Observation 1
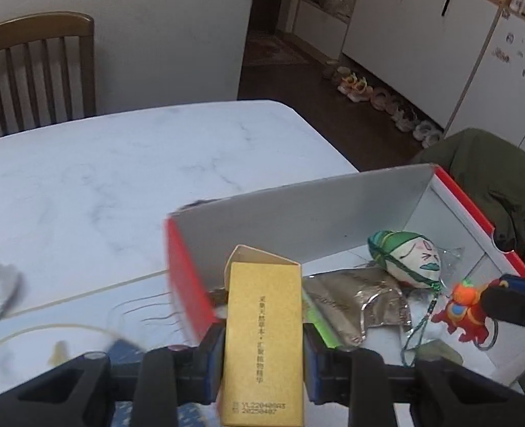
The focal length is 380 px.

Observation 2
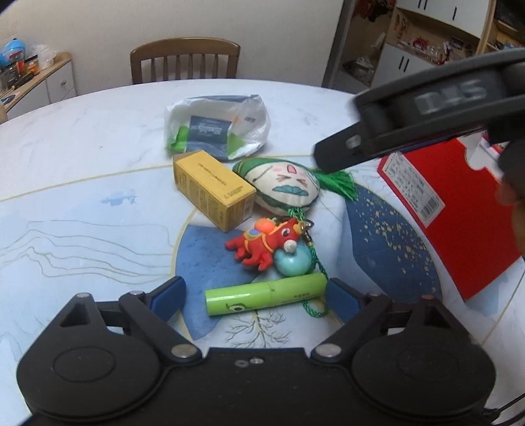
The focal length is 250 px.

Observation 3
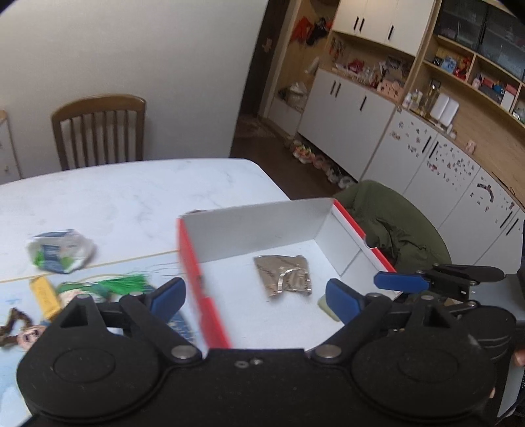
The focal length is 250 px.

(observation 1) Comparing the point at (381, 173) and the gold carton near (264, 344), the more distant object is the point at (381, 173).
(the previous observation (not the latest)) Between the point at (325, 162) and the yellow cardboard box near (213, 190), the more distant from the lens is the yellow cardboard box near (213, 190).
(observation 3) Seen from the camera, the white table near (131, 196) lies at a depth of 45.9 cm.
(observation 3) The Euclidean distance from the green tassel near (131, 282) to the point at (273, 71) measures 308.8 cm.
